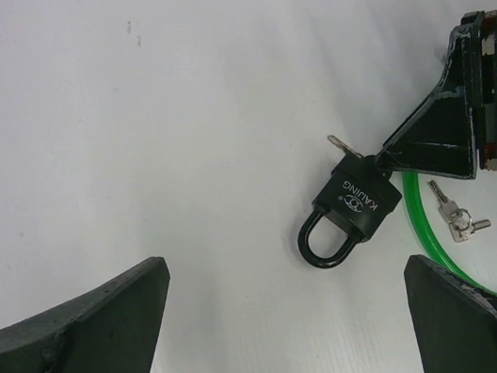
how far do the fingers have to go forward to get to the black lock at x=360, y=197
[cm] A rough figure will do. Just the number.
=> 13
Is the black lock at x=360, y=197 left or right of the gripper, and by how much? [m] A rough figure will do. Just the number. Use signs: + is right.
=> +0.05
